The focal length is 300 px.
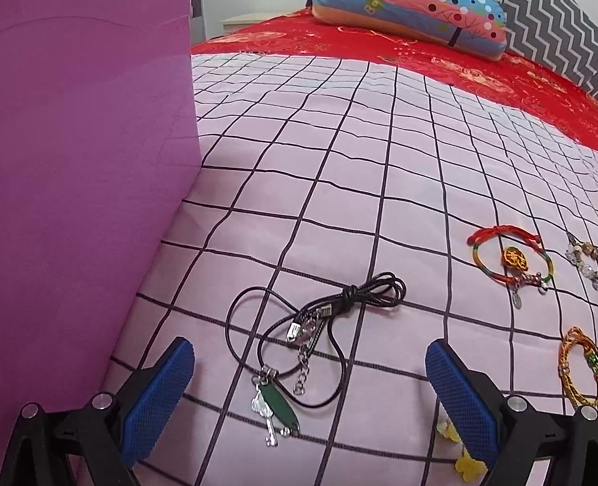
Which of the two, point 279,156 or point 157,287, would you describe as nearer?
point 157,287

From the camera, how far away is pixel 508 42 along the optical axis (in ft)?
3.020

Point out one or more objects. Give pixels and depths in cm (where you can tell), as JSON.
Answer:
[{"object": "purple box", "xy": [46, 177]}, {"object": "black cord necklace", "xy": [310, 321]}, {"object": "red bracelet", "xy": [512, 259]}, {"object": "small yellow charm", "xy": [469, 465], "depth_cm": 8.7}, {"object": "gold bracelet", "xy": [581, 369]}, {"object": "beaded bracelet", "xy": [593, 263]}]

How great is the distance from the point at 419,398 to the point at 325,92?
1.046ft

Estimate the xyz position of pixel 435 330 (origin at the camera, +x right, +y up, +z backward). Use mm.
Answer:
(69, -44, -134)

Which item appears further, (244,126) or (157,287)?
(244,126)

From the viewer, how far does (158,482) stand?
3.27 inches

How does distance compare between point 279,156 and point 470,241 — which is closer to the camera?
point 470,241

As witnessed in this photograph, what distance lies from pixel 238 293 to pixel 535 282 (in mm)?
189

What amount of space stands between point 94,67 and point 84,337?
0.109 metres

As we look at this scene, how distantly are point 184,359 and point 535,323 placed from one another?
0.194 metres

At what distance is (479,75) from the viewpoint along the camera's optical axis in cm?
51.7

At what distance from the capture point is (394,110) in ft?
0.957

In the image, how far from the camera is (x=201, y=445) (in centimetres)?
9.7

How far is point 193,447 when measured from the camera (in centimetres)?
9.6

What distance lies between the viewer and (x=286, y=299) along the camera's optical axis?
0.468 feet

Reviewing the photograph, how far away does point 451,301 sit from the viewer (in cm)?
14.4

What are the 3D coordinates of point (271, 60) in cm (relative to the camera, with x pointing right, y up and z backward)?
(-4.9, 30.8, -42.6)
